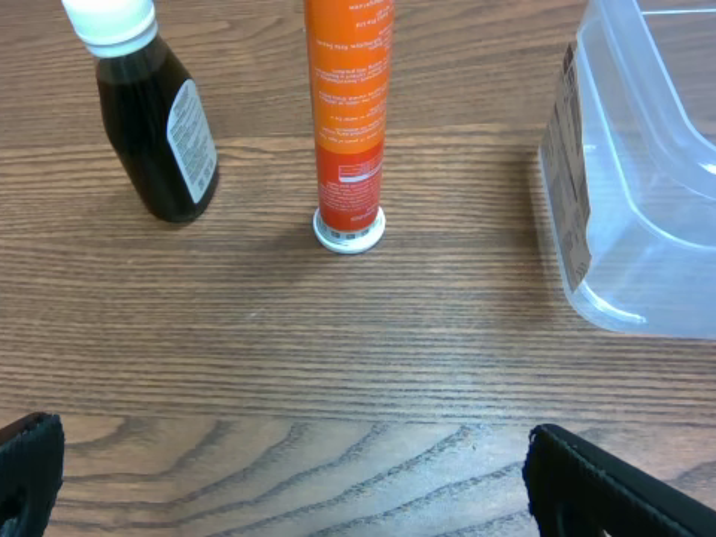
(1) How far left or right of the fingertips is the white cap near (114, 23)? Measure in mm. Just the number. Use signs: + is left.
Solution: +62
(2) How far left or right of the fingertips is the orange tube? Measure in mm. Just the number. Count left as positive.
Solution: -16
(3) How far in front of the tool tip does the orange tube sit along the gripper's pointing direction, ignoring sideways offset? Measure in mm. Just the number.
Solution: 83
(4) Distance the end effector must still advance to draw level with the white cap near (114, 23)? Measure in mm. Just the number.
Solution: 118
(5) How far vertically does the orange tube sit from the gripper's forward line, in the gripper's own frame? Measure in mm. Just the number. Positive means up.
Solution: +75
